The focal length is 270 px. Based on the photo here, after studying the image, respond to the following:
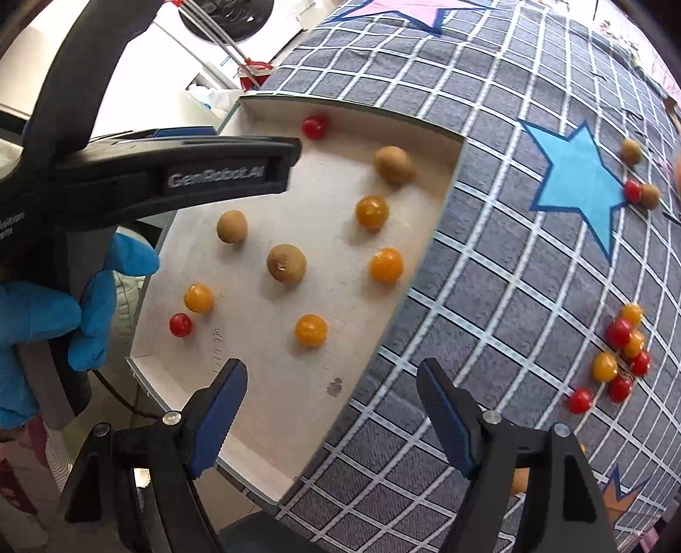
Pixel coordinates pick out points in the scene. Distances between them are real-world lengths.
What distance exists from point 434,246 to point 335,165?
99 millimetres

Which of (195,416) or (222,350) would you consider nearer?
(195,416)

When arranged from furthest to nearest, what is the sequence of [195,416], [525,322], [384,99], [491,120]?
[384,99] → [491,120] → [525,322] → [195,416]

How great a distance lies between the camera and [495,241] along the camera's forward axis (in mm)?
163

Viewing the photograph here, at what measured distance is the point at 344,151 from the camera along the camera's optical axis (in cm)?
20.3

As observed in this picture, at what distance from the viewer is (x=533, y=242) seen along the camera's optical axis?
154 mm

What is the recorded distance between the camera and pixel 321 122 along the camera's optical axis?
0.649 feet

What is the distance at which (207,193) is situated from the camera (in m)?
0.074

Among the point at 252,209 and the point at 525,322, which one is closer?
the point at 525,322

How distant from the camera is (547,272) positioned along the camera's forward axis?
0.148 meters

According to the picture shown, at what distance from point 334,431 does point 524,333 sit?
151mm

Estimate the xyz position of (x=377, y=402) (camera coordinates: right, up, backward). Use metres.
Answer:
(0.026, -0.086, -0.171)

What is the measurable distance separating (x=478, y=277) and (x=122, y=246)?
0.683ft

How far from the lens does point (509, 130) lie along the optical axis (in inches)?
6.59

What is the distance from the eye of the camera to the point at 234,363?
10.0cm

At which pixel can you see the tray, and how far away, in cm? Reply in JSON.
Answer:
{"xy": [345, 285], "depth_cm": 18.6}

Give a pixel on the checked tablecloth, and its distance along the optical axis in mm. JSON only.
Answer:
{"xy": [492, 278], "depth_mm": 161}

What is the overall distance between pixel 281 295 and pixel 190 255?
114 mm

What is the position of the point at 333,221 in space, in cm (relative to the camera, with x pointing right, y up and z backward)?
(-0.5, 4.0, -19.6)
